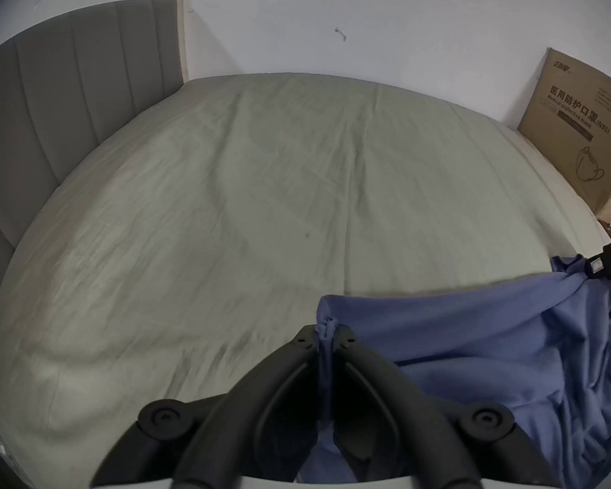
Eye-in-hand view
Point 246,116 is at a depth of 37.6 cm.
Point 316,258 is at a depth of 19.3 cm.
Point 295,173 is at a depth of 26.4 cm.
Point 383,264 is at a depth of 19.1 cm.
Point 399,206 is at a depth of 23.8 cm.
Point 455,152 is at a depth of 34.4 cm.
